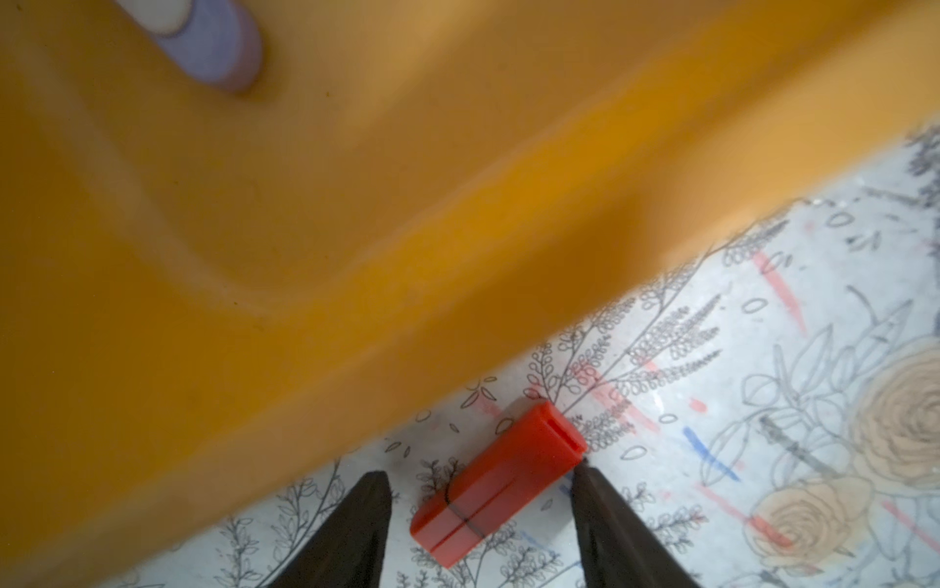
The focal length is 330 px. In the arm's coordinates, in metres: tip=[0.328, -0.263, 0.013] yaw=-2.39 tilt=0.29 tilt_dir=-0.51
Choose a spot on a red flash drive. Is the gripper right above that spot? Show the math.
Red flash drive: pixel (540, 448)
Spot straight below the gripper: (476, 483)
Gap right in the image ≈ 0.018 m
Gap up in the image ≈ 0.015 m
Image right, in the arm's axes = (cos(yaw), sin(yaw)) = (cos(-2.39), sin(-2.39)) = (-0.731, -0.683)
Image up, in the arm's axes = (-sin(yaw), cos(yaw)) = (0.683, -0.731)
Move = gap right * image right + gap up * image up = 0.018 * (-0.731, -0.683) + 0.015 * (0.683, -0.731) = (-0.003, -0.023) m
Target = tip + move = (0.328, -0.263) + (-0.003, -0.023) = (0.325, -0.286) m
Length of the move = sqrt((-0.003)^2 + (-0.023)^2) = 0.023 m
Lined up (within 0.02 m)? 0.023 >= 0.02, so no
